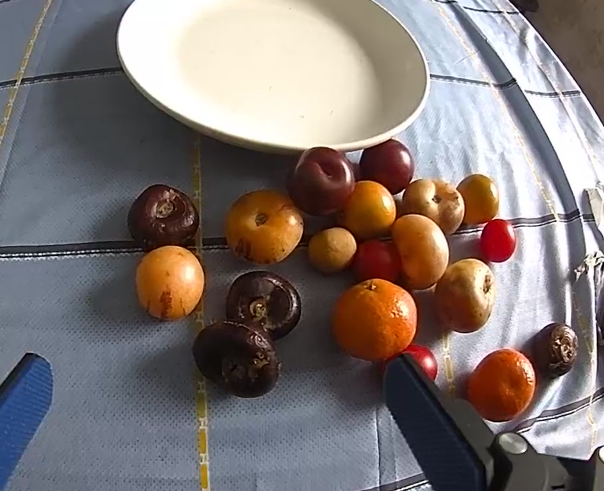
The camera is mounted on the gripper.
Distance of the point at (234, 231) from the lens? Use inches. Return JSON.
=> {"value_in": 8.9}
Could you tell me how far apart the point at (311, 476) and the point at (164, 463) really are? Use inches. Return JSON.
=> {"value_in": 3.2}
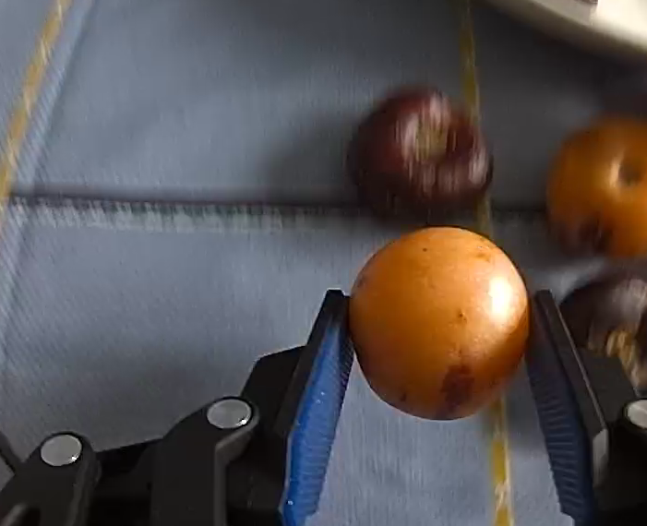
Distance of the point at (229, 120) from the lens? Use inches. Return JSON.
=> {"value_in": 7.0}
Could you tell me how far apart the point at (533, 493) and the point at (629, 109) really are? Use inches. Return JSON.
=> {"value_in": 5.7}
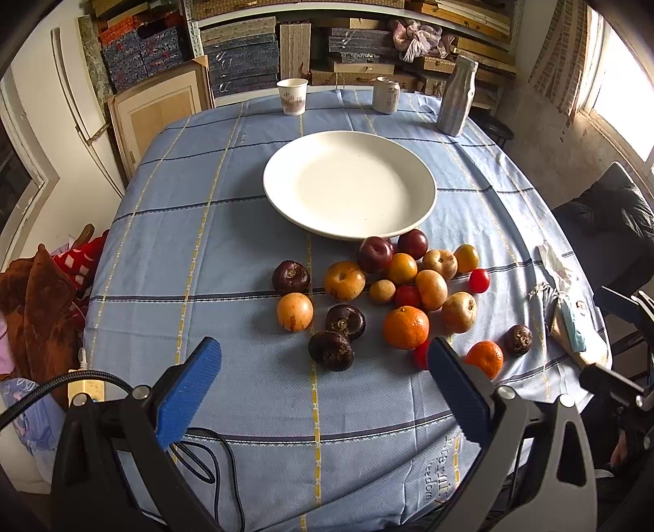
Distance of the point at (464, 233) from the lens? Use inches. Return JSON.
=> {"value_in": 13.3}
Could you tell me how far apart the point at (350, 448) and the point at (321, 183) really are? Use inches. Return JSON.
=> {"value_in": 13.9}
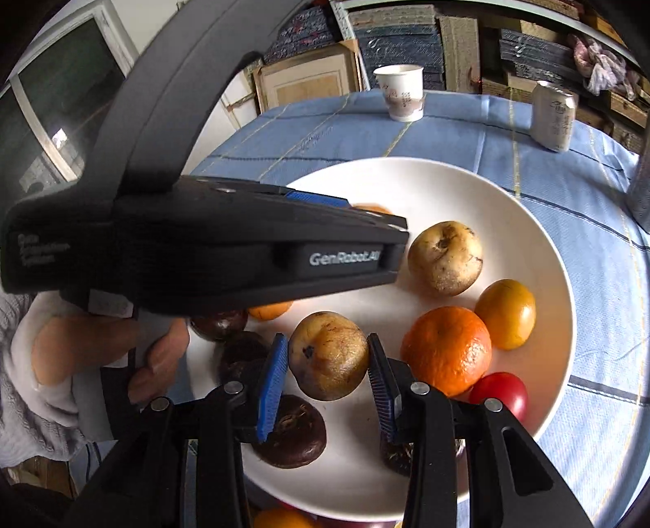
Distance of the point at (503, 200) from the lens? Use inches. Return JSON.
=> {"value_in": 5.9}
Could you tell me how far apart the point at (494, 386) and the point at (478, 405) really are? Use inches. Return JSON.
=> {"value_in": 1.3}
